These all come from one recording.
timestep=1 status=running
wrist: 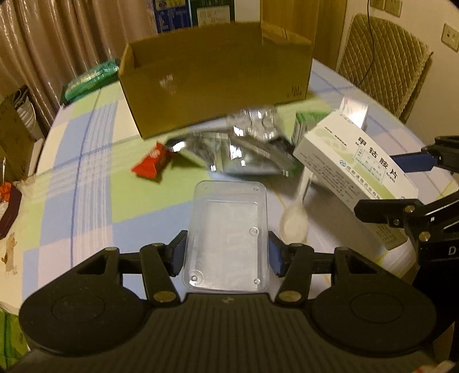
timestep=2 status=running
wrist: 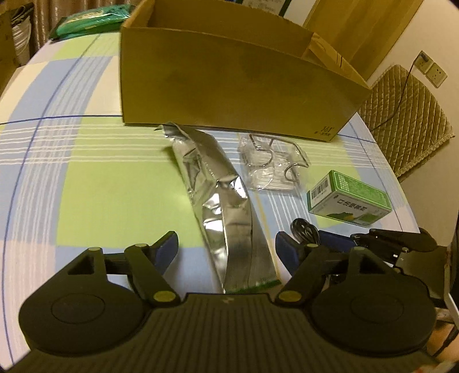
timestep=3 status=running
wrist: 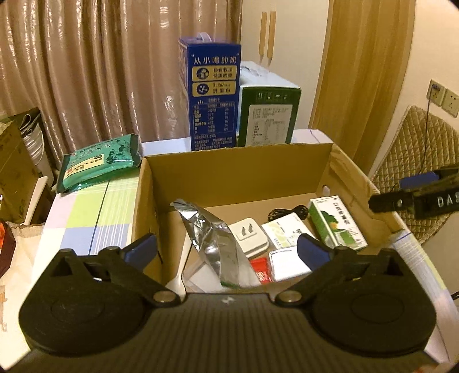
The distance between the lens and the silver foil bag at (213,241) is 24.6 cm.
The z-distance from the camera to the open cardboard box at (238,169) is 35.0 cm.
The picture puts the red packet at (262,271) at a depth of 29.0 cm.
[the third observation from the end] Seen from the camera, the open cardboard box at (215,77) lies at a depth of 29.9 cm.
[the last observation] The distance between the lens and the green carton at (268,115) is 39.3 cm.
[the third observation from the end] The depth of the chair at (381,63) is 60.5 cm.
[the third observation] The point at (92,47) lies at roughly 83.9 cm from the camera.
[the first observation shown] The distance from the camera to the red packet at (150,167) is 28.2 cm.
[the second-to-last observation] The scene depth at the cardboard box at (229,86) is 20.9 cm.
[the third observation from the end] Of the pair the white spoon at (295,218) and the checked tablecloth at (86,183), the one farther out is the checked tablecloth.
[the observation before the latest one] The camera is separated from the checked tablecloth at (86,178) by 19.0 cm.
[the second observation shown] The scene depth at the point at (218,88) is 21.0 cm.
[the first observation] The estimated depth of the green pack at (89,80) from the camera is 45.4 cm.
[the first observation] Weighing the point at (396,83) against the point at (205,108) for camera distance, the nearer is the point at (205,108).
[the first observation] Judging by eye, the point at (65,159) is 33.1 cm from the camera.
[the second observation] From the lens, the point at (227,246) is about 15.0 cm away.
